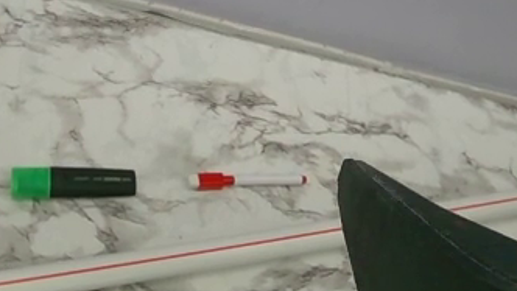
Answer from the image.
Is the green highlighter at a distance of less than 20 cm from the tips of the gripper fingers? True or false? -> False
